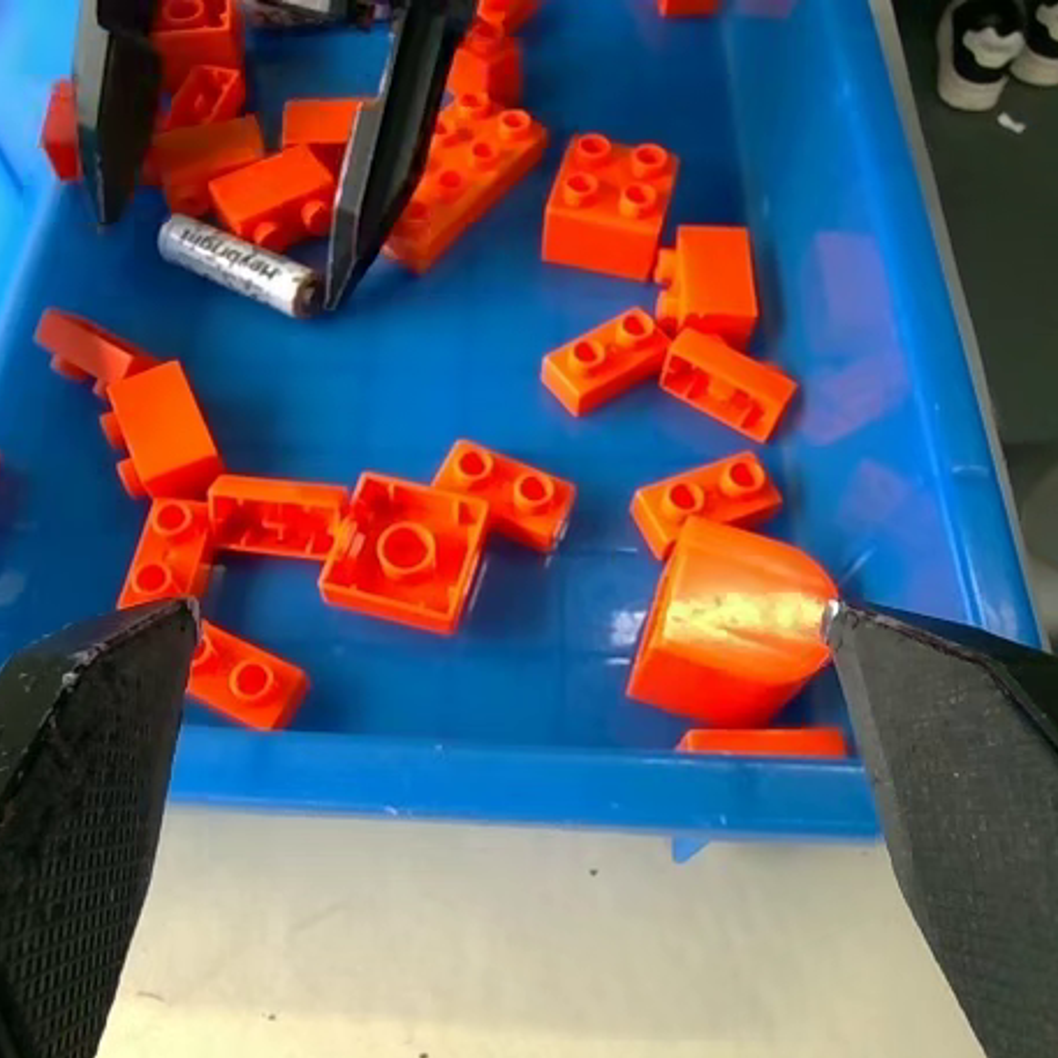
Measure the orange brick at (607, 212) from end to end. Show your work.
Physical span ~ 3.3 cm
Edges: (595, 269), (621, 147)
Span in the image = sqrt((621 - 595)**2 + (269 - 147)**2) = 125 px
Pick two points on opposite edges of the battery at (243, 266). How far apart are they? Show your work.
Physical span ~ 4.7 cm
Edges: (161, 230), (321, 301)
Span in the image = sqrt((321 - 161)**2 + (301 - 230)**2) = 175 px
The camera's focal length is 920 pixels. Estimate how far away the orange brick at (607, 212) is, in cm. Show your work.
Depth = focal length * physical span / span in the image = 920 * 3.3 / 125 = 24.3 cm
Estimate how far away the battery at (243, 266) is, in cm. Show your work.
Depth = focal length * physical span / span in the image = 920 * 4.7 / 175 = 24.7 cm
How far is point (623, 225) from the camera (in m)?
0.23
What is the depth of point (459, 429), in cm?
21.9
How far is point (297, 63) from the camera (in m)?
0.28
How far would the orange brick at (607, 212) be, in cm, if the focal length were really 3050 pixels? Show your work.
Depth = focal length * physical span / span in the image = 3050 * 3.3 / 125 = 80.5 cm
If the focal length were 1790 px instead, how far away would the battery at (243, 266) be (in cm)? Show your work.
Depth = focal length * physical span / span in the image = 1790 * 4.7 / 175 = 48.1 cm
